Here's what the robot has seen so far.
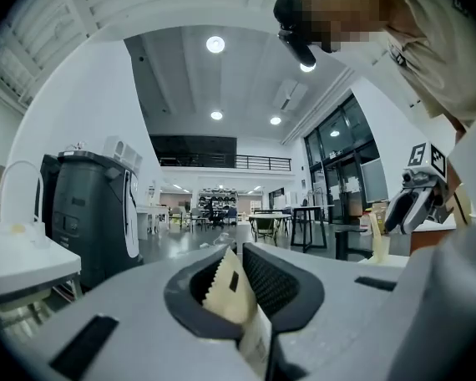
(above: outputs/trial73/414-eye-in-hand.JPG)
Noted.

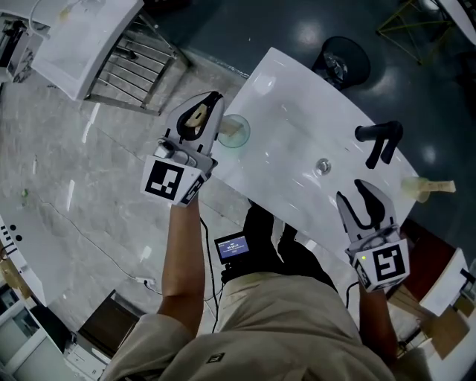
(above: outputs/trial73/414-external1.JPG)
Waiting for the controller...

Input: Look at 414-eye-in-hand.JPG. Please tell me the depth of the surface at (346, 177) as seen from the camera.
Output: 3.79 meters
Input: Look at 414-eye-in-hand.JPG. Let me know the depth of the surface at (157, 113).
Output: 5.99 meters
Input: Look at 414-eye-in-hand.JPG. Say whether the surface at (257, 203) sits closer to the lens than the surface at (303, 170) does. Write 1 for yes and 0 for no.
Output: 0
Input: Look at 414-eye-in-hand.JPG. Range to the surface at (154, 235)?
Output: 2.85 meters
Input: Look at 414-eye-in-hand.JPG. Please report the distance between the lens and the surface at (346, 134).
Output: 3.60 meters
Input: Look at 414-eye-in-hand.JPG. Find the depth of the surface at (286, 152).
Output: 7.32 meters
